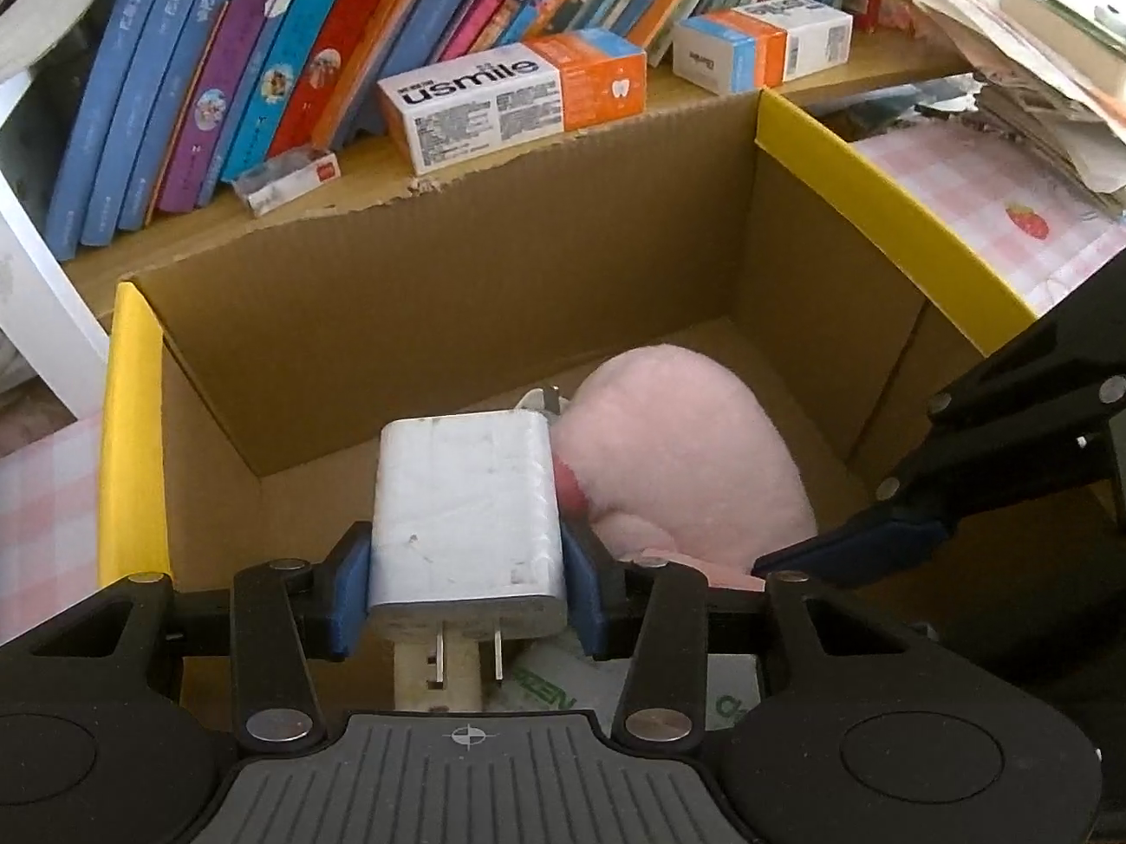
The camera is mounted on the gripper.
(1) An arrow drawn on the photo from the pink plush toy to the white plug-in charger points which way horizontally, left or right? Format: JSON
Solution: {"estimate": "left"}
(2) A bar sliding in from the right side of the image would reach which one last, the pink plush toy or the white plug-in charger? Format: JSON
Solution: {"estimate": "the white plug-in charger"}
